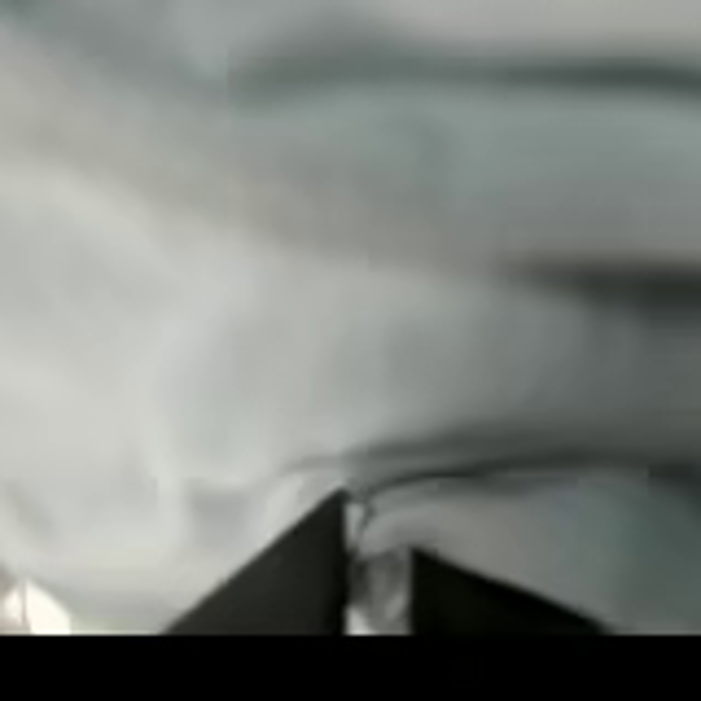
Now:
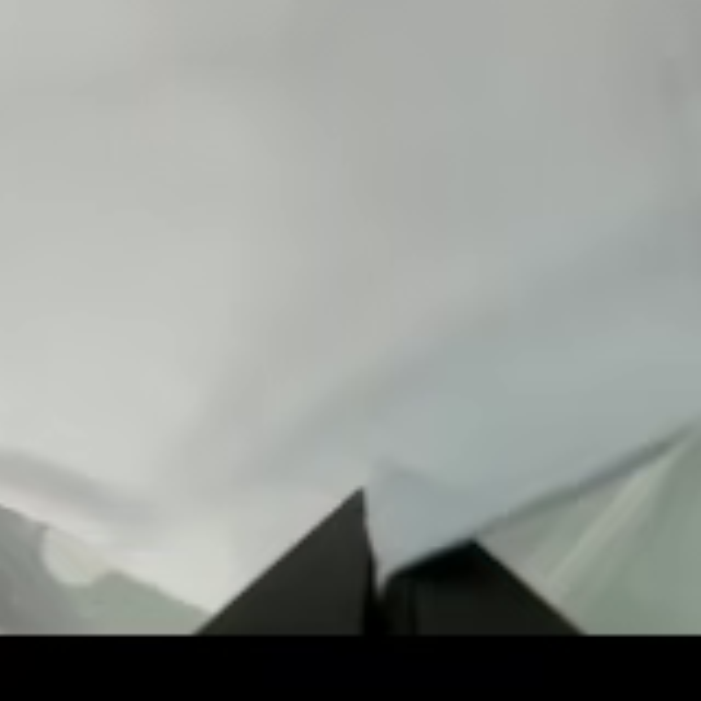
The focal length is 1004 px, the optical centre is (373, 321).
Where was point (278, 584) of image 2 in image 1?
on the gripper
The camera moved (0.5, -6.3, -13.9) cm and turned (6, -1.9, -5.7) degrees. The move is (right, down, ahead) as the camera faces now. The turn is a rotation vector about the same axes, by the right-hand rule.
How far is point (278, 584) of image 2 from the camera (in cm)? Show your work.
Same point in image 1: it moves with the camera, so can't triangulate
Depth ≈ 14.4 cm
